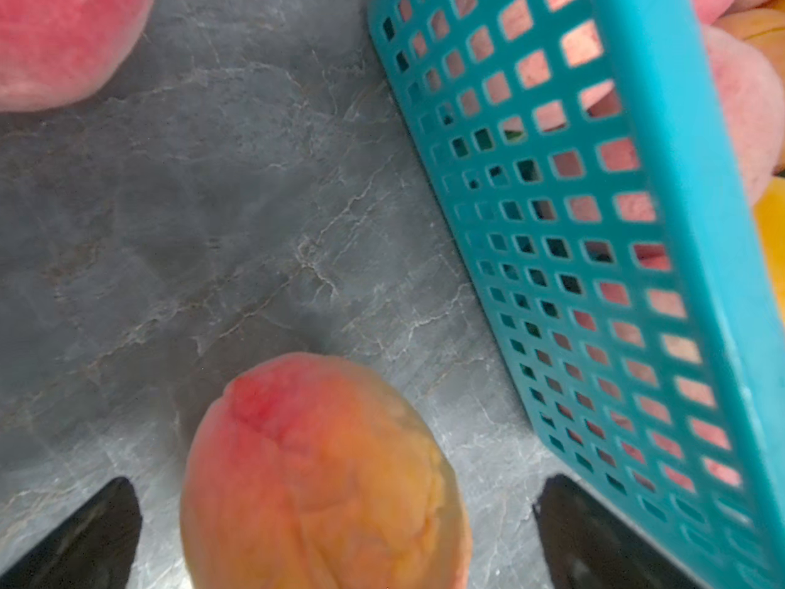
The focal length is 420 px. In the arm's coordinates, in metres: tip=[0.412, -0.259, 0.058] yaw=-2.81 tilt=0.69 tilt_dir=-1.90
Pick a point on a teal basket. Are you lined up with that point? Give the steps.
Teal basket: at (770, 467)
Spot straight below the gripper: (337, 494)
Gap right in the image ≈ 0.050 m
Gap up in the image ≈ 0.017 m
Image right, in the arm's axes = (cos(yaw), sin(yaw)) = (cos(-2.81), sin(-2.81)) = (-0.946, -0.326)
Image up, in the arm's axes = (-sin(yaw), cos(yaw)) = (0.326, -0.946)
Move = gap right × image right + gap up × image up = 0.050 × (-0.946, -0.326) + 0.017 × (0.326, -0.946) = (-0.042, -0.032) m
Goal = tip + move = (0.412, -0.259) + (-0.042, -0.032) = (0.370, -0.291) m
Distance to move = √((-0.042)² + (-0.032)²) = 0.053 m
Lined up (within 0.02 m)? 0.053 ≥ 0.02, so no
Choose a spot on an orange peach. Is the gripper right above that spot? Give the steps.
Orange peach: at (325, 530)
Spot straight below the gripper: (337, 494)
Gap right in the image ≈ -0.009 m
Gap up in the image ≈ 0.001 m
Image right, in the arm's axes = (cos(yaw), sin(yaw)) = (cos(-2.81), sin(-2.81)) = (-0.946, -0.326)
Image up, in the arm's axes = (-sin(yaw), cos(yaw)) = (0.326, -0.946)
Move = gap right × image right + gap up × image up = -0.009 × (-0.946, -0.326) + 0.001 × (0.326, -0.946) = (0.009, 0.002) m
Goal = tip + move = (0.412, -0.259) + (0.009, 0.002) = (0.421, -0.257) m
Distance to move = √(0.009² + 0.002²) = 0.009 m
Lined up (within 0.02 m)? 0.009 < 0.02, so yes
